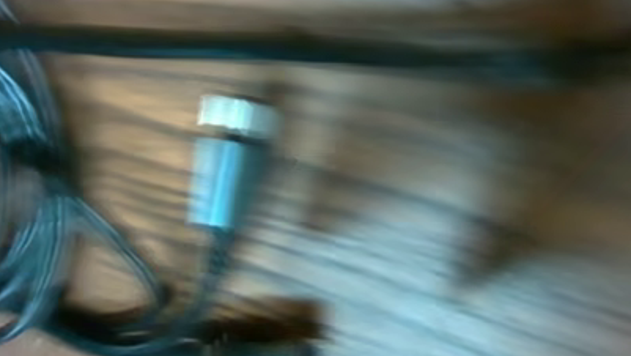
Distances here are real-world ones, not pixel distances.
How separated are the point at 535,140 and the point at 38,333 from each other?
16.4 cm

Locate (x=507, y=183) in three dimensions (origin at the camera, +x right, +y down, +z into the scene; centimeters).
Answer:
(3.5, 0.1, 9.2)

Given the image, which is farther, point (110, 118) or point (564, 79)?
point (110, 118)

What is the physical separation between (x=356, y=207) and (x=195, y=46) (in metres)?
0.045

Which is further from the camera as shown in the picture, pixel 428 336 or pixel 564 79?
pixel 428 336

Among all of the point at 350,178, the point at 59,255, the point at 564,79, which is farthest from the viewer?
the point at 59,255

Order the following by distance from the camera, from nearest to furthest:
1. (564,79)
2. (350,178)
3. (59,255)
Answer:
(564,79) < (350,178) < (59,255)

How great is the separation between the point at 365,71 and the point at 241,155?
3.3cm

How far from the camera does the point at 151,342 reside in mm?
143

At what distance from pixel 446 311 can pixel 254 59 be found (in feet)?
0.216

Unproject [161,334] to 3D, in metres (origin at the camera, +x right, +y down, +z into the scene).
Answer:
(-0.043, 0.044, 0.143)

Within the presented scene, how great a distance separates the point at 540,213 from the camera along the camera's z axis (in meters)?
0.092

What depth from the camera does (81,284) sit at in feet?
0.489

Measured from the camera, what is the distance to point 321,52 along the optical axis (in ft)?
0.308

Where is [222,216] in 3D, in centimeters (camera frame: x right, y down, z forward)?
(-2.1, 0.9, 11.7)

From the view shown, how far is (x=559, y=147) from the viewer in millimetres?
86

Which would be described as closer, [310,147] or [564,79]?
[564,79]

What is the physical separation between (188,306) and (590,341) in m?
0.097

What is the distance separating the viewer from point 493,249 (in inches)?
3.87

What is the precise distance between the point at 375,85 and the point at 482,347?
0.062m

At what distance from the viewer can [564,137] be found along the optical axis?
85 millimetres

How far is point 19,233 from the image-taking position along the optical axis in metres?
0.132

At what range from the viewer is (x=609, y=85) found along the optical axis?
0.080 m
